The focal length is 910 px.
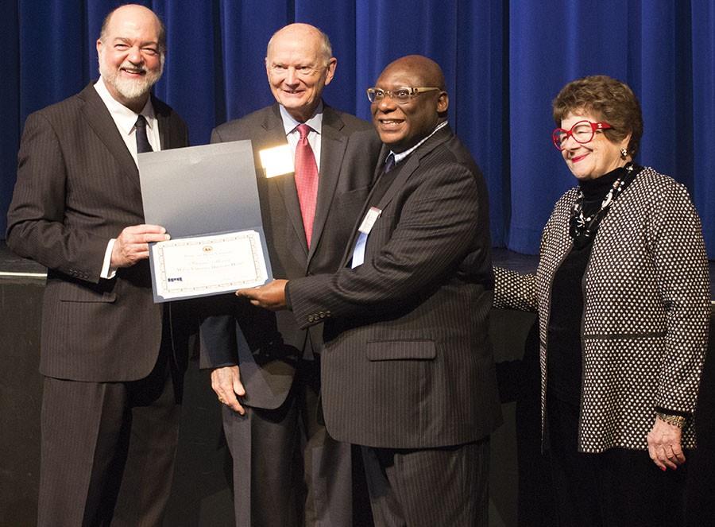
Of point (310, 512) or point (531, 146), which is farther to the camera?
point (531, 146)

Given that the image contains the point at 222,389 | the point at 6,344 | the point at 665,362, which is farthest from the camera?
the point at 6,344

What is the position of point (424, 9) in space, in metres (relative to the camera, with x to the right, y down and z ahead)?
(0.26, -1.00, 3.57)

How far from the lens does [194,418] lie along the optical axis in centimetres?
288

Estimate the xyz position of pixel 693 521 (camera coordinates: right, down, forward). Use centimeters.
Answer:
(96, 74, 260)

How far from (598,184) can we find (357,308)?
65cm

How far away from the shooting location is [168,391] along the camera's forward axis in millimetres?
2508

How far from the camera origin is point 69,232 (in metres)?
2.28

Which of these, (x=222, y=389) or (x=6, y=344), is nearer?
(x=222, y=389)

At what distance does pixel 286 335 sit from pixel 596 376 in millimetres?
789

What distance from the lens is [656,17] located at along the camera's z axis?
3.42 m

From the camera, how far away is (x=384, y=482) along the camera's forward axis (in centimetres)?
225

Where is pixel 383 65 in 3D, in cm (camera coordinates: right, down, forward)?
(10, -78, 358)

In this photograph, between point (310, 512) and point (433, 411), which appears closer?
point (433, 411)

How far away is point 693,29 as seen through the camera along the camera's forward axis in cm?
341

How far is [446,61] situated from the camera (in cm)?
358

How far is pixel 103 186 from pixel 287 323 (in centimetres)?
58

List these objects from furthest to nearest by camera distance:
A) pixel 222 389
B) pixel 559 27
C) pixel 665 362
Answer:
pixel 559 27
pixel 222 389
pixel 665 362

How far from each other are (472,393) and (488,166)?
5.69ft

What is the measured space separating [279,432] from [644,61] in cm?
205

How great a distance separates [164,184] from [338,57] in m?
1.75

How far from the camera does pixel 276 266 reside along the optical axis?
233 centimetres

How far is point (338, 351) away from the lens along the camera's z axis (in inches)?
83.0
